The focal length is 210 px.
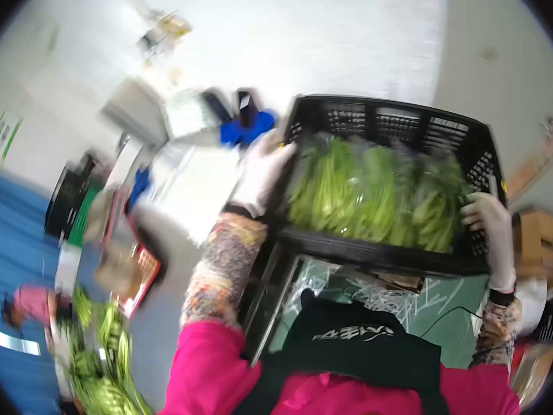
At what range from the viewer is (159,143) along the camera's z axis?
0.949 m

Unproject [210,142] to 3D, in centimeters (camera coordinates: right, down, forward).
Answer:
(-27.0, -26.9, 81.5)

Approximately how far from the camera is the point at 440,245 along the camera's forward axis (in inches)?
16.19

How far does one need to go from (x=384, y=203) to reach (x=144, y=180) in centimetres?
100.7

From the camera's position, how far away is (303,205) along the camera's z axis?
581 mm

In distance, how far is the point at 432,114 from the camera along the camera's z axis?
41.7 centimetres

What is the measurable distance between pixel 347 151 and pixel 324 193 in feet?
0.542

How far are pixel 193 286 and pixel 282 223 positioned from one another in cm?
32.6

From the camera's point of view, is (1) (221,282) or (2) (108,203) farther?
(2) (108,203)

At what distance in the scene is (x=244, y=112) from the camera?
28.11 inches

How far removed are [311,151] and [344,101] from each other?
0.178m

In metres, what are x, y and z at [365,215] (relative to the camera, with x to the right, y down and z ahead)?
(0.238, 0.020, 0.531)

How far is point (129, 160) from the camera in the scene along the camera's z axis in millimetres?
1013

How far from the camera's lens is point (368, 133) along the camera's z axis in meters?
0.576

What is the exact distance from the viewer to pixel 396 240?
47.4 centimetres

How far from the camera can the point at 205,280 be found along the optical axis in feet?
0.953

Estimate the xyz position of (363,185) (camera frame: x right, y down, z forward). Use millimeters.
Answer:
(245, -64, 559)

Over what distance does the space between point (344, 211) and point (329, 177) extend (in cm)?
10.7

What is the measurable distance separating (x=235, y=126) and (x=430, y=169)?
69.3 centimetres
